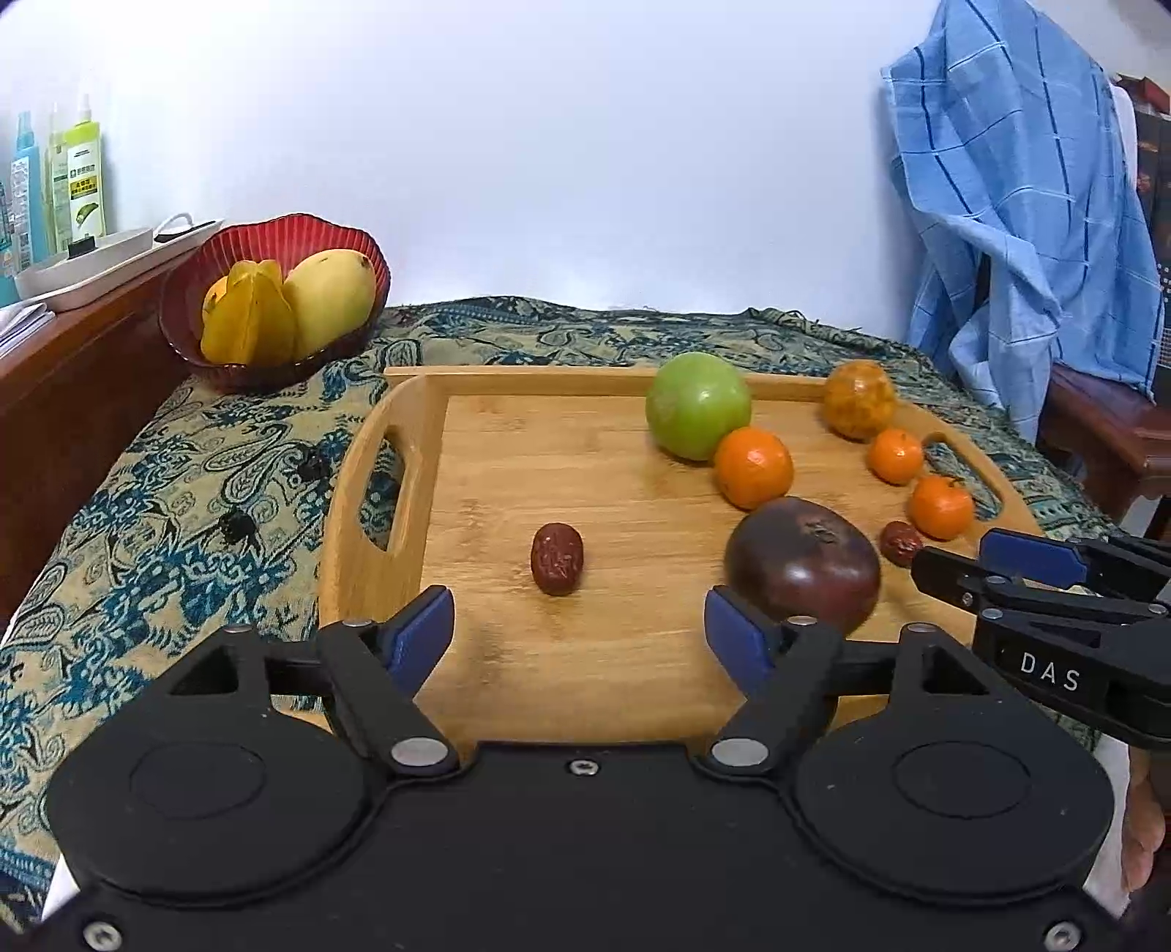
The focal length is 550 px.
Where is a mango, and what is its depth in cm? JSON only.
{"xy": [330, 297], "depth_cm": 38.6}
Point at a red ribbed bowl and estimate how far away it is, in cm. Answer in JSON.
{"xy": [220, 250], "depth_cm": 43.3}
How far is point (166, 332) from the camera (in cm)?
34.9
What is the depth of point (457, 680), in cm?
18.4
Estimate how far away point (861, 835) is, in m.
0.041
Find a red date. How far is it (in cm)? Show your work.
Location: (557, 559)
Edge pixels: (556, 523), (556, 596)
Size in pixels = 596 − 523 = 73 px
Physical size ≈ 3.1 cm
Depth = focal length × physical size ÷ size in pixels = 550 × 3.1 ÷ 73 = 23.4 cm
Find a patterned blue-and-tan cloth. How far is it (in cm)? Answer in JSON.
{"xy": [184, 477], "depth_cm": 28.7}
